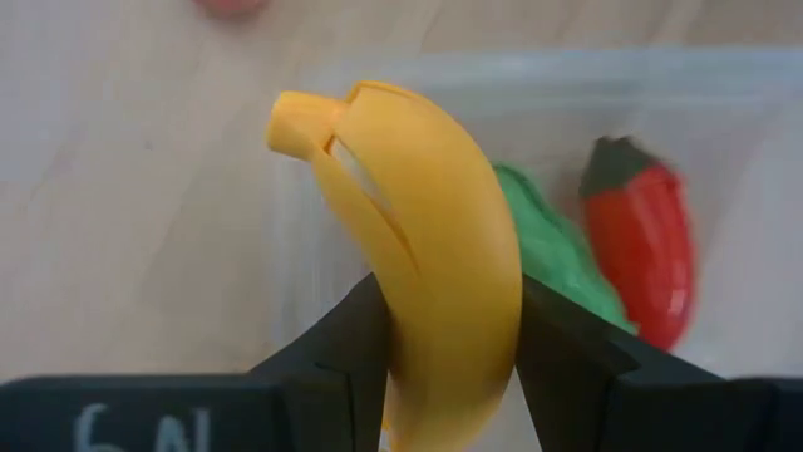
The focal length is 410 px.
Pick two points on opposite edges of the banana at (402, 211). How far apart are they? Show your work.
Actual size ~ 7.7 cm
Opposite edges: (353, 88), (486, 418)
Apparent size = sqrt((486 - 353)**2 + (418 - 88)**2) = 356 px
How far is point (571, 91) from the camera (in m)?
0.16
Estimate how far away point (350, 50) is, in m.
0.15
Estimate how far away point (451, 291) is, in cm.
7.7
